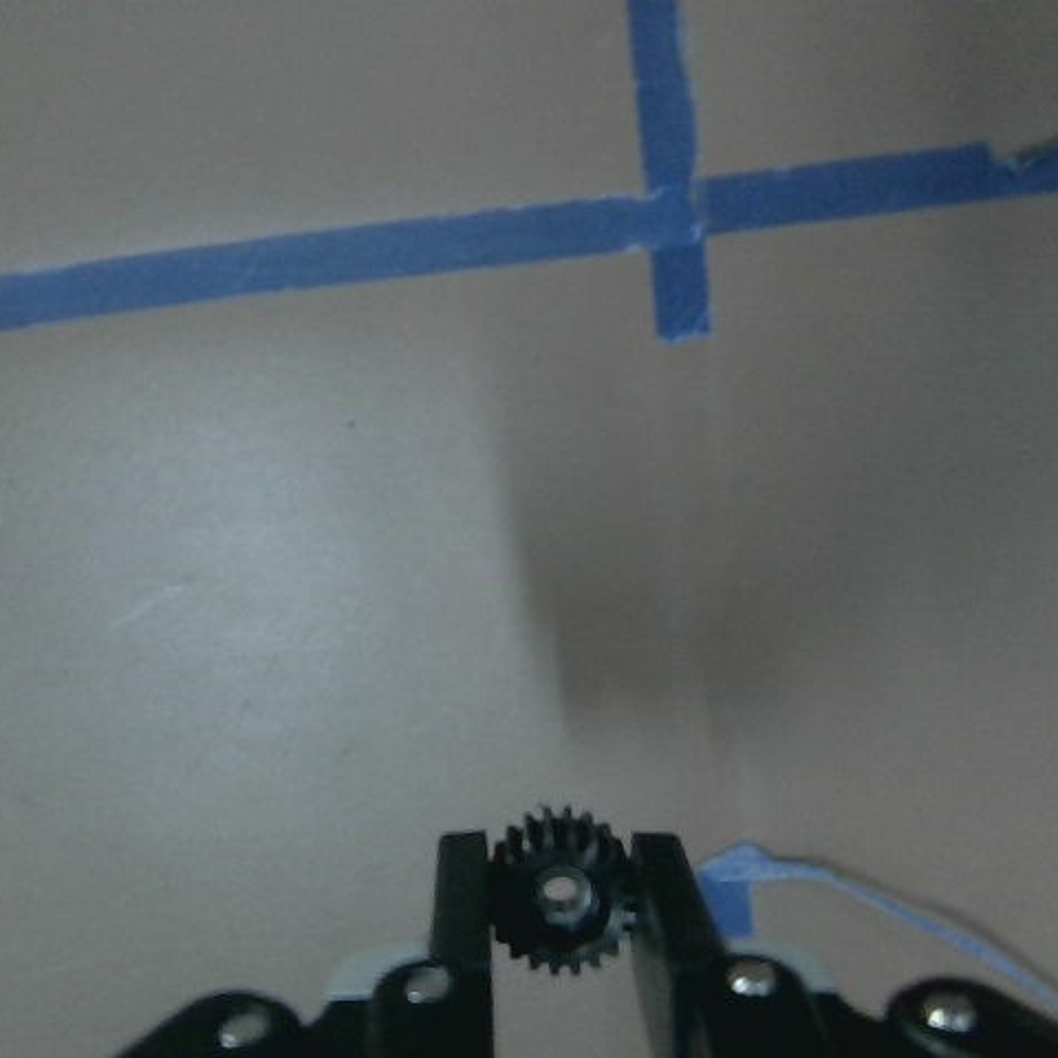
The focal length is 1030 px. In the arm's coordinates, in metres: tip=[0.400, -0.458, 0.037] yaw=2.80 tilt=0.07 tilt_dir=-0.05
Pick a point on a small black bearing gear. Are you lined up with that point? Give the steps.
Small black bearing gear: at (560, 902)
Where the gripper would land: (557, 787)
Error right in the picture ≈ 0.000 m
Error up in the picture ≈ 0.006 m (as if seen from straight overhead; perspective puts the point's pixel below the landing spot)
Picture right, in the arm's axes = (cos(yaw), sin(yaw)) = (cos(2.80), sin(2.80)) = (-0.942, 0.335)
Picture up, in the arm's axes = (-sin(yaw), cos(yaw)) = (-0.335, -0.942)
Move = error right · picture right + error up · picture up = 0.000 · (-0.942, 0.335) + 0.006 · (-0.335, -0.942) = (-0.002, -0.006) m
New position = tip + move = (0.400, -0.458) + (-0.002, -0.006) = (0.398, -0.464) m
Length of the move = √((-0.002)² + (-0.006)²) = 0.006 m
Lined up (within 0.02 m)? 0.006 < 0.02, so yes
